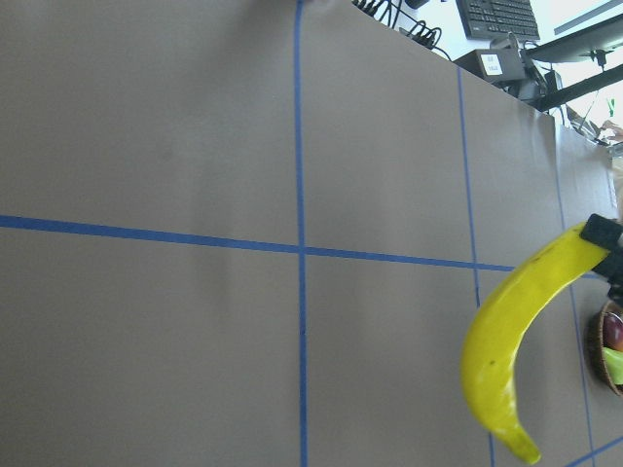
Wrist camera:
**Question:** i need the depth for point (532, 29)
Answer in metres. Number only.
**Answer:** 1.385

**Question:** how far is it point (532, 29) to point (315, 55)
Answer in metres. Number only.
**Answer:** 1.070

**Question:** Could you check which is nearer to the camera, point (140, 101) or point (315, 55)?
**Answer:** point (140, 101)

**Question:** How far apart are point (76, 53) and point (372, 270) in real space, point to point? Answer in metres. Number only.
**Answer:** 0.441

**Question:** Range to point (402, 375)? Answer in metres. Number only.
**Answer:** 0.648

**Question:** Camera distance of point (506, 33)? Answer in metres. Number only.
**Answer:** 1.264

